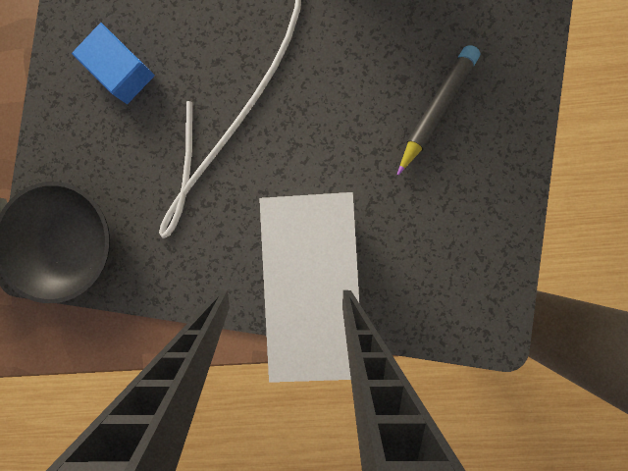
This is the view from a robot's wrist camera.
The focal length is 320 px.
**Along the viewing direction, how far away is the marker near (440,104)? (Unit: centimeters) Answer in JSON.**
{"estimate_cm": 21.9}

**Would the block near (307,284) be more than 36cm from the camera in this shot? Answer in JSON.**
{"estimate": false}

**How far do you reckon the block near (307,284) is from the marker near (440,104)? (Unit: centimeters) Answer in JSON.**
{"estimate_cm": 15.7}

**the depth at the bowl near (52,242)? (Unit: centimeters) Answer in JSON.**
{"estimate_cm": 24.1}

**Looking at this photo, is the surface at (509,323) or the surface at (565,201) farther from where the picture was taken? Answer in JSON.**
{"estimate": "surface at (565,201)"}

